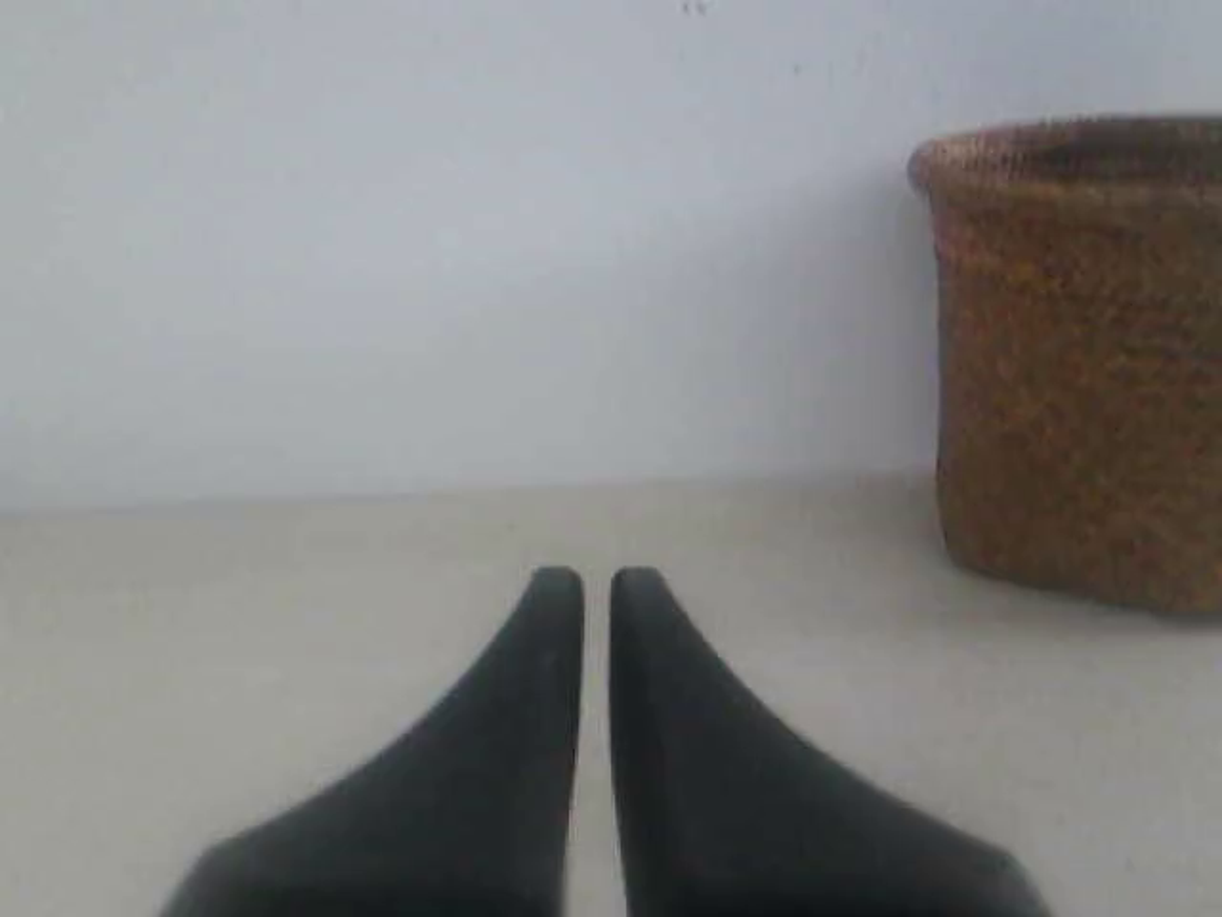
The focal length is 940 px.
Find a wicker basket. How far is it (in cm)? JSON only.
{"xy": [1075, 228], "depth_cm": 42.3}
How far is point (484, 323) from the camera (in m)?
0.629
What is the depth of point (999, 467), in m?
0.507
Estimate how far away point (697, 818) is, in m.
0.057
